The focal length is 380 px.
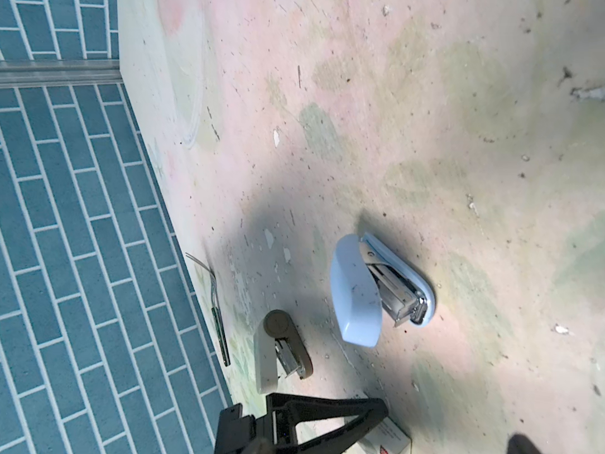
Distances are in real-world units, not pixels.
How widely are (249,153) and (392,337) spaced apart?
208 millimetres

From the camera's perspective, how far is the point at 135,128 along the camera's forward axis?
2.991 ft

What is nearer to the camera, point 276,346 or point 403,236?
point 403,236

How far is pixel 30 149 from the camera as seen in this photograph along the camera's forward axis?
83.5 centimetres

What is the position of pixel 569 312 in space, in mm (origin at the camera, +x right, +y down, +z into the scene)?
(97, 29, 120)

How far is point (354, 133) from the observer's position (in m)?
0.212

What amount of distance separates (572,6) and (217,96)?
33.9cm

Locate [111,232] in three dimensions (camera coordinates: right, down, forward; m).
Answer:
(-0.362, 0.012, 0.845)

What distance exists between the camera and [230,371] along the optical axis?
2.333ft

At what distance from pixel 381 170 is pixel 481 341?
0.312 feet

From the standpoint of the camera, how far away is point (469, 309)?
16.3 cm

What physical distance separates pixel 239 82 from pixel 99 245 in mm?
609

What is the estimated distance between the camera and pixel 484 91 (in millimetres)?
133

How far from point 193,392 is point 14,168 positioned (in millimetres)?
508

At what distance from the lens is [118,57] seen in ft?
2.899

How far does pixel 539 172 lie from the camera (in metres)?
0.119

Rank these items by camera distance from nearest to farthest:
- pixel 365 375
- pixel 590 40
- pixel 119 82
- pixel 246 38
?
pixel 590 40, pixel 365 375, pixel 246 38, pixel 119 82

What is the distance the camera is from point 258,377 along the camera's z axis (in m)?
0.353

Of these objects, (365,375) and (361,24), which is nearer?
(361,24)

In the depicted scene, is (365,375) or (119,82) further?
(119,82)

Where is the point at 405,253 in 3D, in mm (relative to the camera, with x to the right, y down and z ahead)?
(56, 14, 196)

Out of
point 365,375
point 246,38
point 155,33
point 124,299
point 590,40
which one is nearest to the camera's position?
point 590,40

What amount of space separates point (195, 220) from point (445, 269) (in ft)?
1.691
